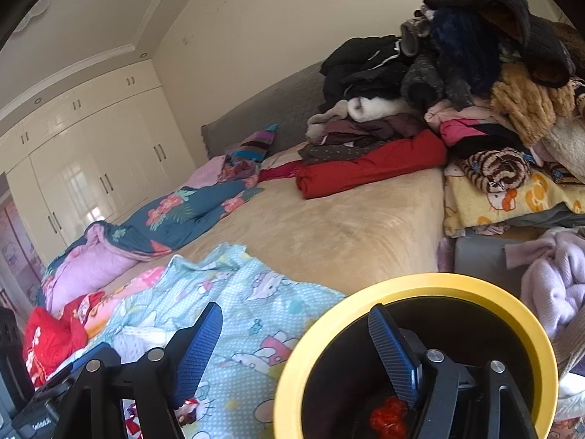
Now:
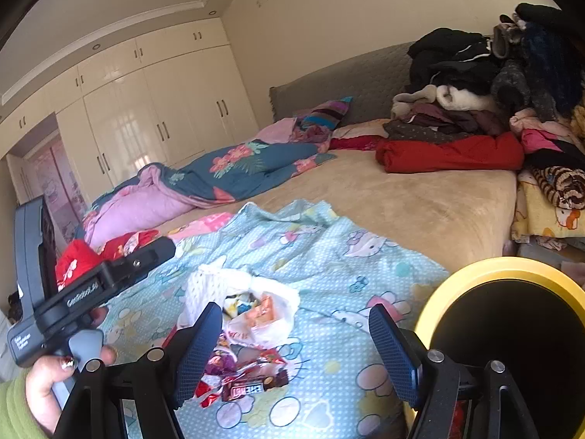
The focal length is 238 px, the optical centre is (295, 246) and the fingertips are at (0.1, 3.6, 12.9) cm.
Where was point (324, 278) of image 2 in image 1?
[230, 323]
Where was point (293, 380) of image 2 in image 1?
[203, 417]
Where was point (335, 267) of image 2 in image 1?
[238, 311]
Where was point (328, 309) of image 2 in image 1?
[228, 353]
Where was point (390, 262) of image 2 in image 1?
[284, 301]
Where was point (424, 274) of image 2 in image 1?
[316, 308]
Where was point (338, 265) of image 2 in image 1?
[241, 309]
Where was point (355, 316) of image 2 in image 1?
[250, 358]
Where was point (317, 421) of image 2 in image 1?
out of view
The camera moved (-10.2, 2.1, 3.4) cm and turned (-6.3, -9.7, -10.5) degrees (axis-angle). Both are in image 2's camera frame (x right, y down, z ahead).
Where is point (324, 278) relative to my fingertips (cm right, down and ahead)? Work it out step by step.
Match in image 1: (230, 323)
Lens distortion: too large to triangulate
Estimated depth: about 34.8 cm
Right of the camera = (x - centre x) * depth / focal length = (324 - 295) * 34.8 / 238 = 4.2 cm
Down from the camera = (y - centre y) * depth / focal length = (278 - 246) * 34.8 / 238 = 4.7 cm
From the fingertips = (right, down, depth) - fingertips = (4.2, 4.7, 34.8) - (0.1, 3.6, 12.9) = (4.1, 1.1, 21.9) cm
Is that point where the fingertips would close? no
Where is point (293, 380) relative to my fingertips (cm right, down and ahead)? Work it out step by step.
Match in image 1: (203, 417)
Lens distortion: too large to triangulate
Estimated depth: about 22.0 cm
Right of the camera: about -0.3 cm
Down from the camera: about 14.0 cm
From the fingertips = (right, down, depth) - fingertips = (-0.3, 14.0, 22.0) - (0.1, 3.6, 12.9) = (-0.4, 10.4, 9.1) cm
Is that point where the fingertips would close? no
